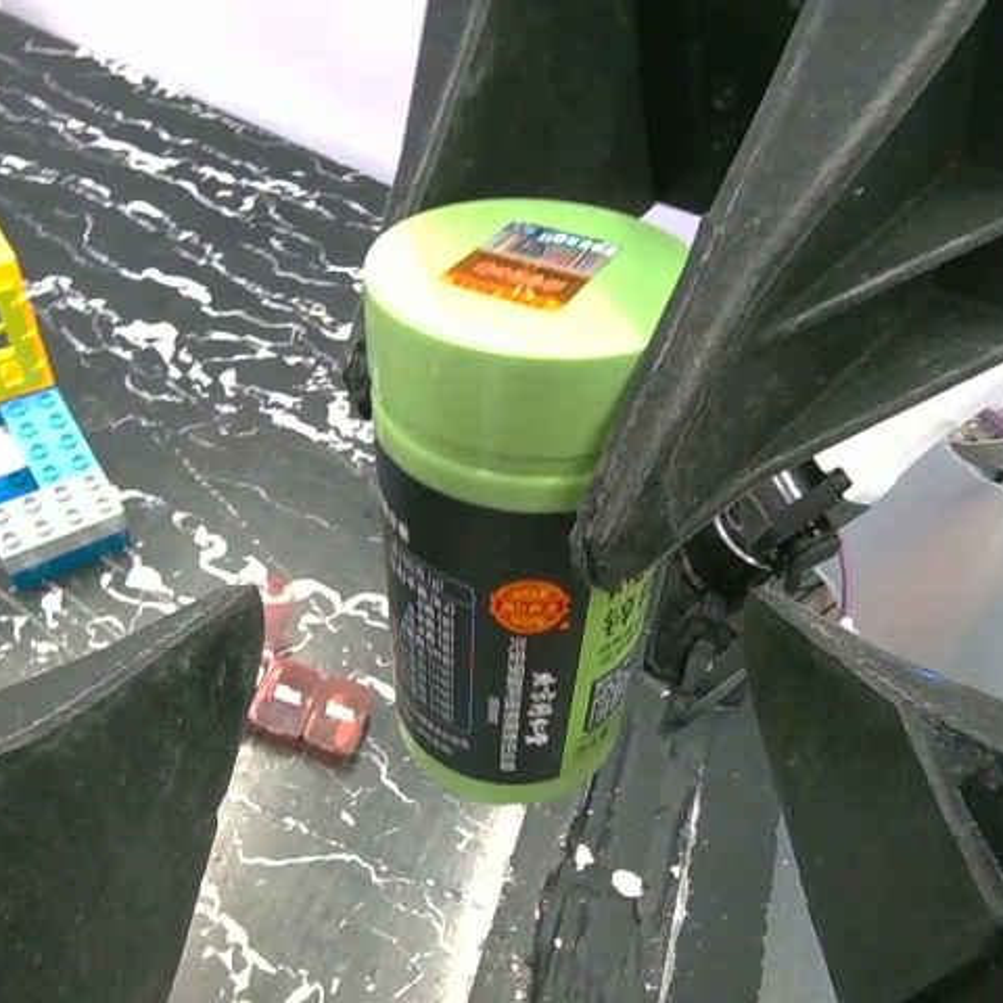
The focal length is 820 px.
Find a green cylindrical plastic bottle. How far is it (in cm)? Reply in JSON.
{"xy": [510, 308], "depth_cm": 10.4}
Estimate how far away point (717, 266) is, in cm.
9.4
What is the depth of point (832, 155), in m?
0.087
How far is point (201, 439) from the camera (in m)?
0.532
